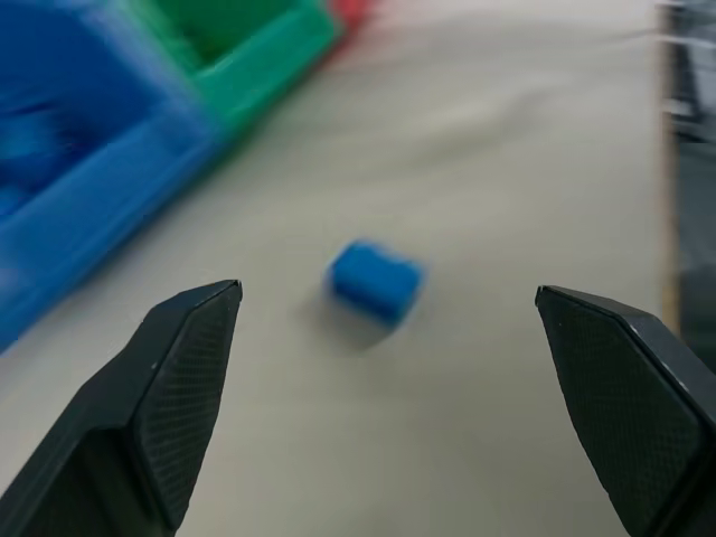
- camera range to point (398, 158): 22 centimetres
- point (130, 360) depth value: 6 centimetres
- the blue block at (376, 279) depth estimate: 17 centimetres
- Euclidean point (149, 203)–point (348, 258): 8 centimetres
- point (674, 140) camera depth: 23 centimetres
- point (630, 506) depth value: 7 centimetres
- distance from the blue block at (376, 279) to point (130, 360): 11 centimetres
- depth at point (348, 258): 17 centimetres
